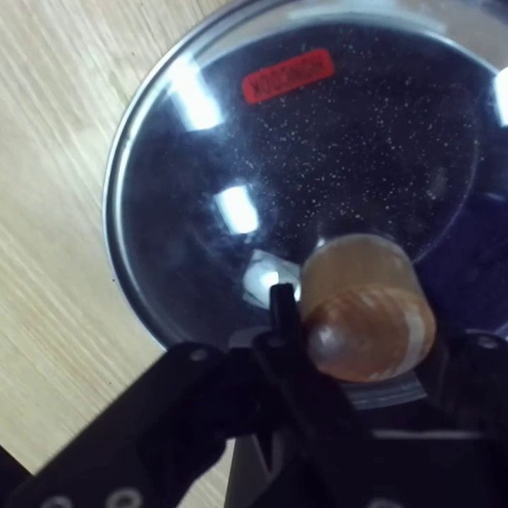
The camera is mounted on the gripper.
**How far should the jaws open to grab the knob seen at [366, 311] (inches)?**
About 1.4 in

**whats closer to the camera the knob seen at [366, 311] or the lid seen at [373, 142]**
The knob

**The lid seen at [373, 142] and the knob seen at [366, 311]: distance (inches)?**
About 2.5 in

